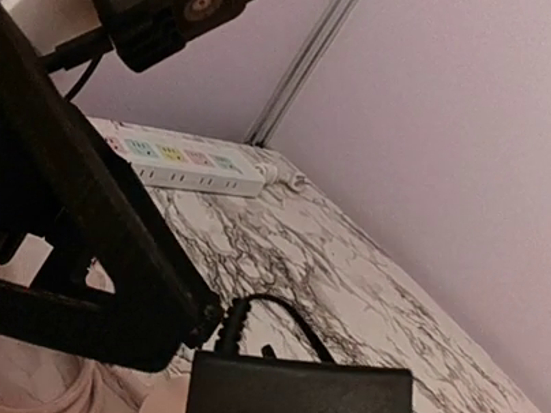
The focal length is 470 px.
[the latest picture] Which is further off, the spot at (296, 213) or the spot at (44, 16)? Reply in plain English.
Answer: The spot at (296, 213), I'd say.
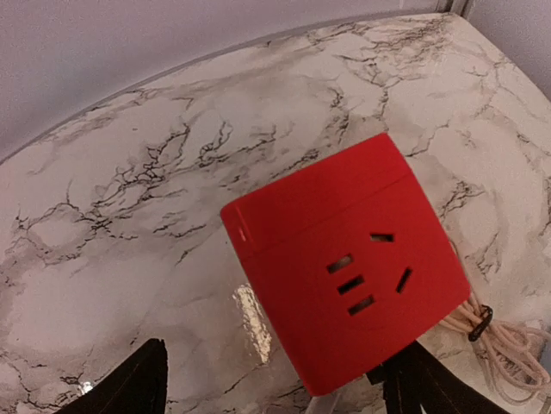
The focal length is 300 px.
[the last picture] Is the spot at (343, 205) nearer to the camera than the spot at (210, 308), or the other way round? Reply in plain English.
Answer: Going with the spot at (343, 205).
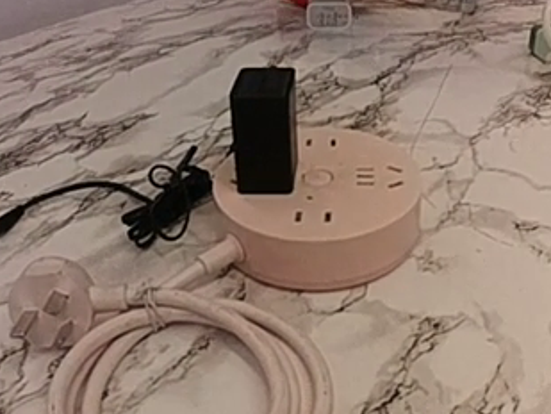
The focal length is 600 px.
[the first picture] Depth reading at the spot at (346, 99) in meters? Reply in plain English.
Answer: Approximately 0.835 metres.
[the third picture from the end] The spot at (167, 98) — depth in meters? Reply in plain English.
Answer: The depth is 0.742 metres.
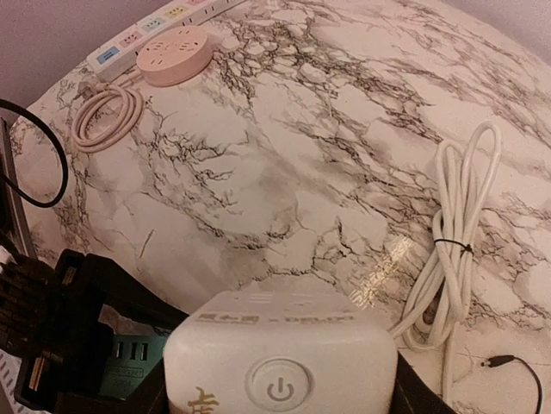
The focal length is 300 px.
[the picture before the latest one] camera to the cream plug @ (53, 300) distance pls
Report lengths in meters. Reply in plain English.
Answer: That's 0.226 metres.
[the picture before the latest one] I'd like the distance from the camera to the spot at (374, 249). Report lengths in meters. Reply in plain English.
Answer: The spot at (374, 249) sits about 0.256 metres away.
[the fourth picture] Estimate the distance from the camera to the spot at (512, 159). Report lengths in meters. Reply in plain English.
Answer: It's 0.234 metres away.
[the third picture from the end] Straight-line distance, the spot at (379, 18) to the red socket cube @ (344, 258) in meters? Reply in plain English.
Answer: Best guess: 0.274 metres.
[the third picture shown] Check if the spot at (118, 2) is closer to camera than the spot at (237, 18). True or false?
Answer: False
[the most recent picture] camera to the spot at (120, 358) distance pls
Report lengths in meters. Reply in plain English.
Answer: Depth: 0.172 metres.
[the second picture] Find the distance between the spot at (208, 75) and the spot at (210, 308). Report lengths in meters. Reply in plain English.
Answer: That's roughly 0.163 metres.
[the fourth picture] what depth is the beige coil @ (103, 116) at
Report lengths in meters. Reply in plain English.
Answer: Its depth is about 0.339 metres.
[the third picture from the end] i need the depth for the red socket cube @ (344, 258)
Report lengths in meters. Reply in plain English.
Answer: Roughly 0.077 metres from the viewpoint.
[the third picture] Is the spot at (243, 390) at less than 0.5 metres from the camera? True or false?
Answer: True
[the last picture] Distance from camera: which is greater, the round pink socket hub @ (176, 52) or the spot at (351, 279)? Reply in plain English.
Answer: I think the round pink socket hub @ (176, 52).
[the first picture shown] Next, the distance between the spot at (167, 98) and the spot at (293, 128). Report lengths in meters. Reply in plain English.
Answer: That's roughly 0.265 metres.
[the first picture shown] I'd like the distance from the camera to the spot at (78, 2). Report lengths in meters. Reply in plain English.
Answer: Depth: 0.136 metres.
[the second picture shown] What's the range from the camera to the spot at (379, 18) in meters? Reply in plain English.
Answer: That's 0.242 metres.
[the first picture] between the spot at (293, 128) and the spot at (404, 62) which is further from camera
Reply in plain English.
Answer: My answer is the spot at (293, 128).
